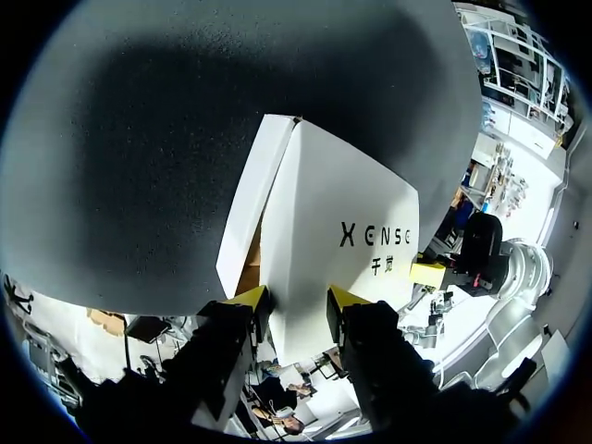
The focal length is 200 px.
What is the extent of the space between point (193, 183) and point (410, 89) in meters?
0.257

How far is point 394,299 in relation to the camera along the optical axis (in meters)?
0.192

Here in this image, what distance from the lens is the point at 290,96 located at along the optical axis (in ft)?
0.409

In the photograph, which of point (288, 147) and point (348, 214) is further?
point (348, 214)

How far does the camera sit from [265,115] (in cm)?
12.3

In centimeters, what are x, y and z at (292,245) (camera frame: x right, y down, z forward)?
(-0.3, 1.5, 10.3)

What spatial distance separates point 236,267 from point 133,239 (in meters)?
0.090

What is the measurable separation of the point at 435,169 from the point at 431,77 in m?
0.188

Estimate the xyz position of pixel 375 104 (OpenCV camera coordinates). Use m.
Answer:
(0.078, -0.115, 0.163)

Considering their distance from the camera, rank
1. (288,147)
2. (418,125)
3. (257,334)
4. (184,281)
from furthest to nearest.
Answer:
(418,125) > (184,281) > (288,147) > (257,334)

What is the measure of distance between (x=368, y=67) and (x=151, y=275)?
0.280 m

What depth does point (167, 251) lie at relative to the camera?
0.137 metres

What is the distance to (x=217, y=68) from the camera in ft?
0.294

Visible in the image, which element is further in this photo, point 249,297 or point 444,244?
point 444,244

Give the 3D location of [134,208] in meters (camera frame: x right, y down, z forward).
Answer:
(-0.119, -0.006, 0.105)

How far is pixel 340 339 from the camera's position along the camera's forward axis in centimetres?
7.6

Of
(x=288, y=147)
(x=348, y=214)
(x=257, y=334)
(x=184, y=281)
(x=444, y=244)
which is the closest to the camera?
(x=257, y=334)

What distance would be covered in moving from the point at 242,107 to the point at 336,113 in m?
0.080

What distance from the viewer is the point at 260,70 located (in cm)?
10.3

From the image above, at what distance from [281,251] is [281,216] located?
0.062 ft

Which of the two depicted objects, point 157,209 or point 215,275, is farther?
point 215,275

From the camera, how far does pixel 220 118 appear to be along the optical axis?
11.0cm

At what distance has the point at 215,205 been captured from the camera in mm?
142
